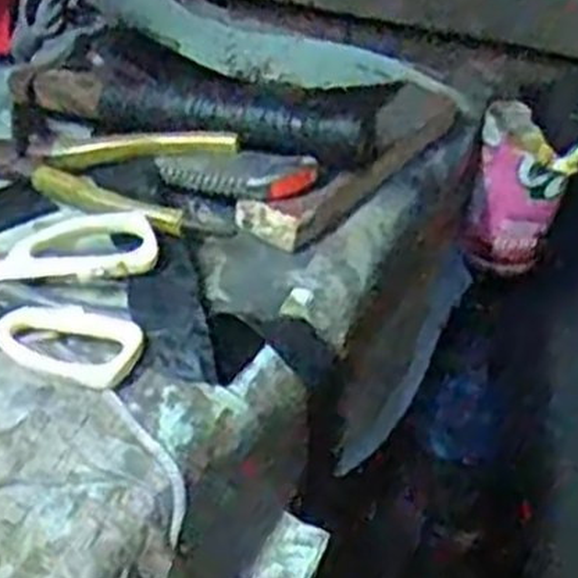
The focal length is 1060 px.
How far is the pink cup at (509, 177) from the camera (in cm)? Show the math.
Endpoints: (527, 104), (498, 275)
True span ≈ 11.9 cm
Span in pixels = √((527 - 498)² + (275 - 104)²) = 173 px
Depth = focal length × true span / span in pixels = 1060 × 11.9 / 173 = 72.9 cm
